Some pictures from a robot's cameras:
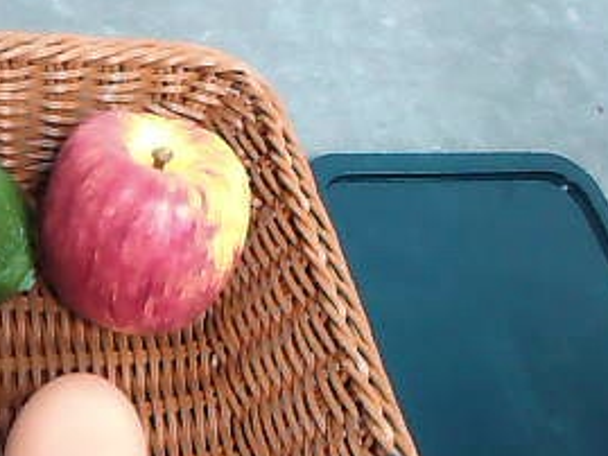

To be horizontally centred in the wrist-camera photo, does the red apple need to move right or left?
right
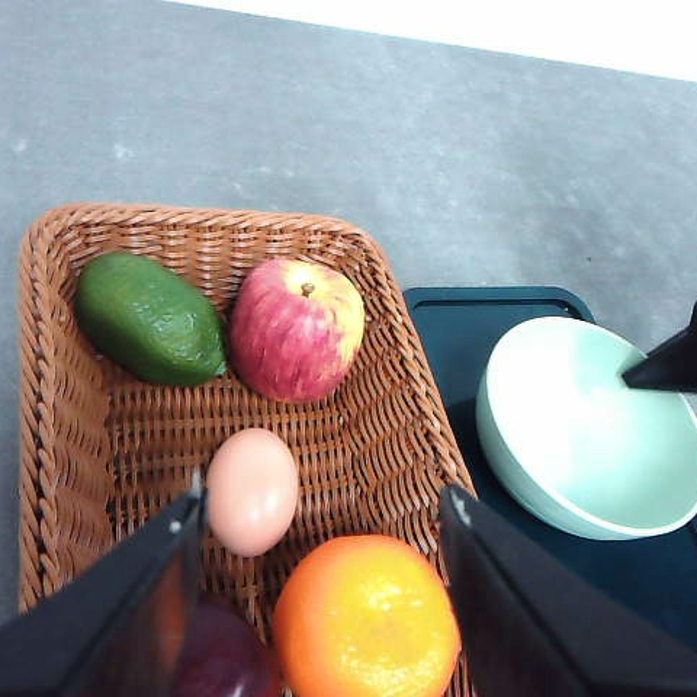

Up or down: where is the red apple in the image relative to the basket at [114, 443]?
up
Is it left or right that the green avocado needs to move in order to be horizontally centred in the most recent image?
right
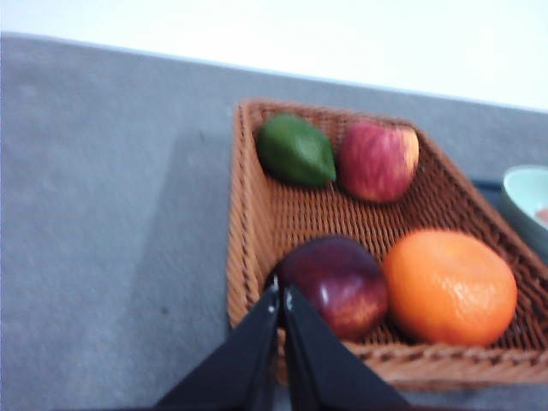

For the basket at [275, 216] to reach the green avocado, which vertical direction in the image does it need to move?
up
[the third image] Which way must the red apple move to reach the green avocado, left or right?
left
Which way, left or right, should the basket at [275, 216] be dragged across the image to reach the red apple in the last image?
right
